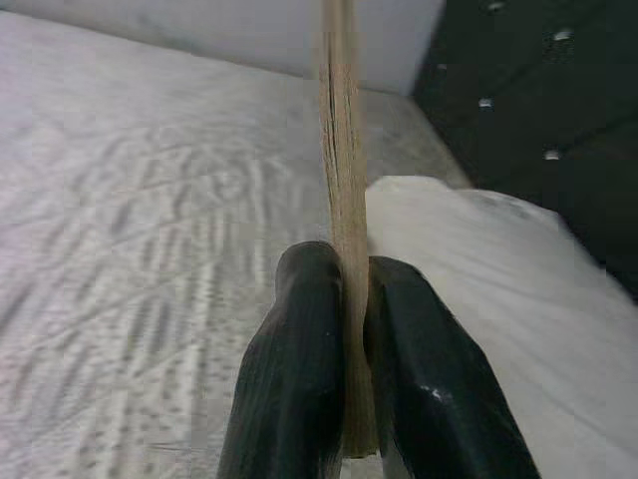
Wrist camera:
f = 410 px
How far away from the viewer does point column 465, row 173 sit? Answer in centimeters. -> Point column 465, row 173 sits about 100.4 centimetres away.
Is it point column 552, row 304 or point column 23, row 222 that's farther from the camera? -> Point column 23, row 222 is the more distant one.
Give an estimate of the distance between point column 552, row 304 and point column 23, row 222. Answer in centimeters. -> Straight line: 67.8 centimetres.
Which is the more faraway one, point column 114, row 165 or point column 155, row 367? -> It would be point column 114, row 165.
i need the depth for point column 121, row 214
Answer in centimeters. -> Point column 121, row 214 sits about 60.8 centimetres away.
